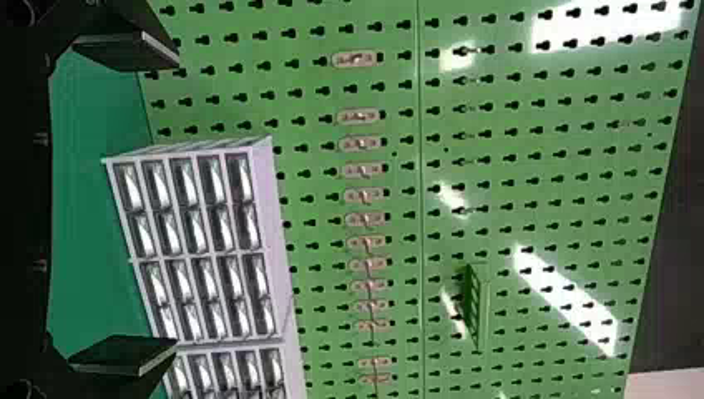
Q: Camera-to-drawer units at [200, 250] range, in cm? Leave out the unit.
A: 55.6
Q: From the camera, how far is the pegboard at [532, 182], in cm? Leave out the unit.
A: 71.5
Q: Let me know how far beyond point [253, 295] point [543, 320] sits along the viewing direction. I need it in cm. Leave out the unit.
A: 21.1
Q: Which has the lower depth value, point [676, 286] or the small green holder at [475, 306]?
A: small green holder at [475, 306]
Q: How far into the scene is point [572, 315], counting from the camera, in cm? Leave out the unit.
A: 79.4
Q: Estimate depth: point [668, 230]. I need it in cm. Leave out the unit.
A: 82.0
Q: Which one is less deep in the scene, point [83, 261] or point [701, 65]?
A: point [83, 261]
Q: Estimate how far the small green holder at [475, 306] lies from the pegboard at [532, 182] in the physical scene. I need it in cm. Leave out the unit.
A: 27.5
